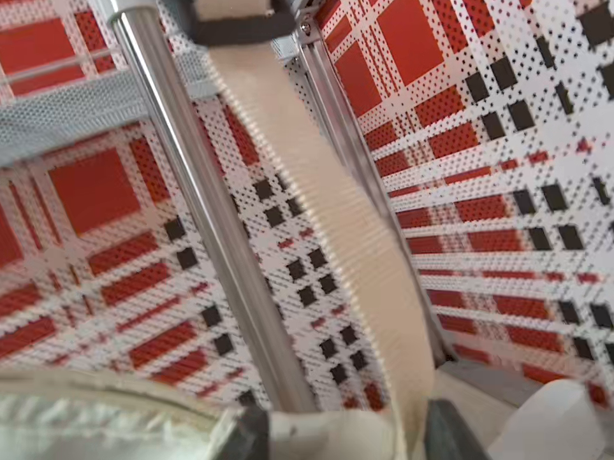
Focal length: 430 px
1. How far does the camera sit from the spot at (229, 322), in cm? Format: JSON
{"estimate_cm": 52.6}
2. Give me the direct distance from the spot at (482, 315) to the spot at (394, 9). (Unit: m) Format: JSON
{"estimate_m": 0.322}
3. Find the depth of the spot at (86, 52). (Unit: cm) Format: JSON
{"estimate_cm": 48.3}
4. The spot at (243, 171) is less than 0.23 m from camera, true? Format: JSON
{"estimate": false}
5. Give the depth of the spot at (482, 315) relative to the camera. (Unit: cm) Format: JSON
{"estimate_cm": 48.1}
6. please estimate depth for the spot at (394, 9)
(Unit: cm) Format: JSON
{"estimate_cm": 39.0}
